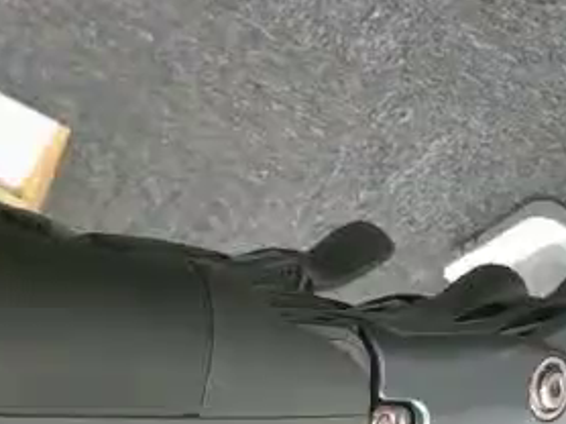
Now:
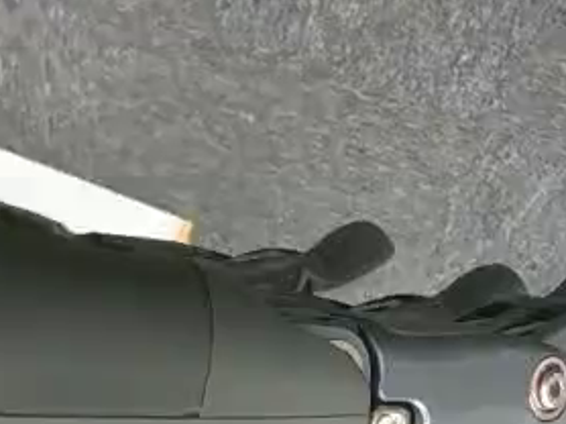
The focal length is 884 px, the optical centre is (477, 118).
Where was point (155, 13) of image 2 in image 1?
out of view
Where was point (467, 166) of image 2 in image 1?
[362, 117]
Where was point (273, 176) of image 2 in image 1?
[163, 97]
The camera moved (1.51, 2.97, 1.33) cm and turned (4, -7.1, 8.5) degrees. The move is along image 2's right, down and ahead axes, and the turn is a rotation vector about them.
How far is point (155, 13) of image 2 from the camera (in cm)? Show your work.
In image 1: out of view, so can't triangulate
Depth: about 107.5 cm
